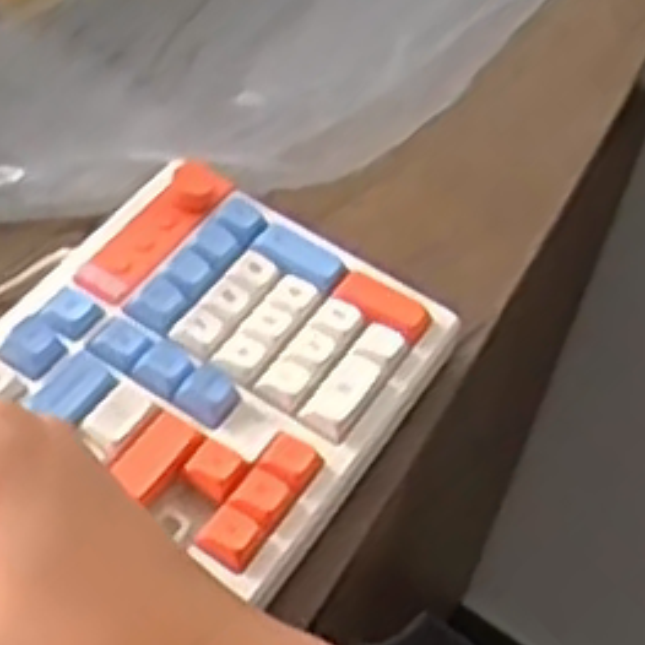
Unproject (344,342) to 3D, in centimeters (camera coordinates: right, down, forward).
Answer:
(0.8, 0.7, 53.5)

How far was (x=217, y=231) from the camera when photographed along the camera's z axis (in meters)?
0.556

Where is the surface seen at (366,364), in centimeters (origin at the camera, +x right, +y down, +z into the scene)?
(1.6, 1.5, 53.0)

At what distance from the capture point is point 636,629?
1275mm

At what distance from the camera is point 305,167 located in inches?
24.74

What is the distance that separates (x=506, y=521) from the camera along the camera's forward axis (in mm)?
1291

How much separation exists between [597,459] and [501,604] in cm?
20.5

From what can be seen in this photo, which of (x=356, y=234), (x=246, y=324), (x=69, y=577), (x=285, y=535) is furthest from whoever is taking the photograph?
(x=356, y=234)

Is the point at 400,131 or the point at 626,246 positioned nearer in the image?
the point at 400,131

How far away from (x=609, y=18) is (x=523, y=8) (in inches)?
1.91

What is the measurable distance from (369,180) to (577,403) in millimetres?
591

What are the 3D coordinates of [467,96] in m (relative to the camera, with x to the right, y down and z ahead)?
(0.071, -0.111, 0.696)

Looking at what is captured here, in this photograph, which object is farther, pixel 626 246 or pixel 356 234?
pixel 626 246

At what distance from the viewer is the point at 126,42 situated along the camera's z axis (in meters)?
0.690

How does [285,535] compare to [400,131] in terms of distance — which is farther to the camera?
[400,131]

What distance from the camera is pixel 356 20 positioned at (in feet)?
2.348

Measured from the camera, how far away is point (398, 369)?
1.762 ft

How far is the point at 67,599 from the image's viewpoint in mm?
352

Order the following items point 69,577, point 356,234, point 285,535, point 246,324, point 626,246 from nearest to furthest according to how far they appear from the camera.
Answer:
point 69,577 < point 285,535 < point 246,324 < point 356,234 < point 626,246

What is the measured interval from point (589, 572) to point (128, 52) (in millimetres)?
756

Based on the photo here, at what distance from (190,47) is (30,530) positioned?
1.252 ft

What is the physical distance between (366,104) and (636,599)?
0.724 m

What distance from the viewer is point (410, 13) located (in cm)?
72.3
